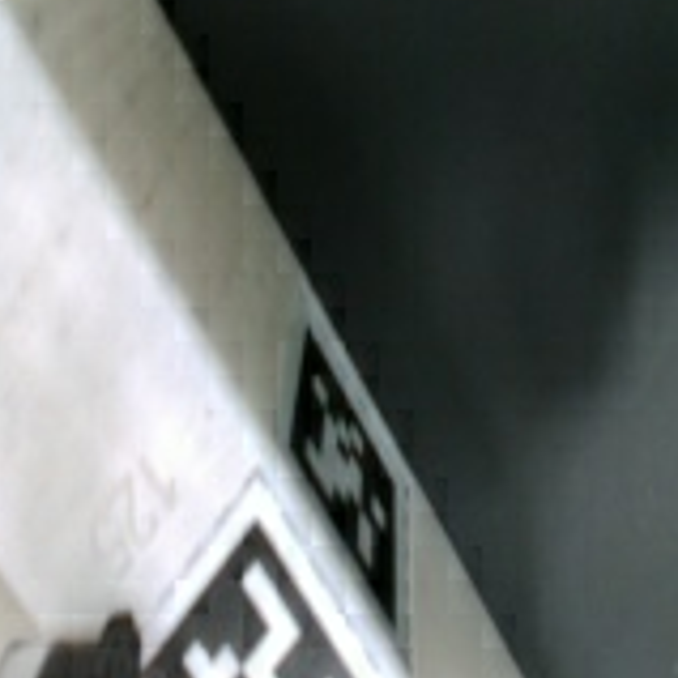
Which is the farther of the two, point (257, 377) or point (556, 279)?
point (556, 279)

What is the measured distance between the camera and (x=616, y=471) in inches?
5.39

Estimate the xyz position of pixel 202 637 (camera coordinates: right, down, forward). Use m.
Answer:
(-0.021, 0.026, 0.105)

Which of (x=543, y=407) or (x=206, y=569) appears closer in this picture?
(x=206, y=569)

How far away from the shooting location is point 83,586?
106mm

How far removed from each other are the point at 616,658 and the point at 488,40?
86 millimetres

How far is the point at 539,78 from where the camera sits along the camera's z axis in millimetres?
118

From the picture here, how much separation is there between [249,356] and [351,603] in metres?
0.026

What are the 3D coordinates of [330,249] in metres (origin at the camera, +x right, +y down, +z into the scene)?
(-0.002, -0.010, 0.130)

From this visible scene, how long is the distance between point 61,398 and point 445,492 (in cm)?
7.7

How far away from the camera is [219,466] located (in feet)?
0.319

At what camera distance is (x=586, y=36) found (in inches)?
4.54

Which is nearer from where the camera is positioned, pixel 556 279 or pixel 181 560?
pixel 181 560

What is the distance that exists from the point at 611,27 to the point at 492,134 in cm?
2.3

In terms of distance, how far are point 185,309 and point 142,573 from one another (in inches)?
1.01

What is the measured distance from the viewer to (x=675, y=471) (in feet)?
0.445

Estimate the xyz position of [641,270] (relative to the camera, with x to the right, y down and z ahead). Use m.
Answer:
(0.058, -0.007, 0.125)

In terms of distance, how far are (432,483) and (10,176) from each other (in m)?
0.085

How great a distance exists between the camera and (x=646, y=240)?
0.406ft

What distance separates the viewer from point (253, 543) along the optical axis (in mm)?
100

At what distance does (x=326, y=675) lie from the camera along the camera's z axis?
10.5cm
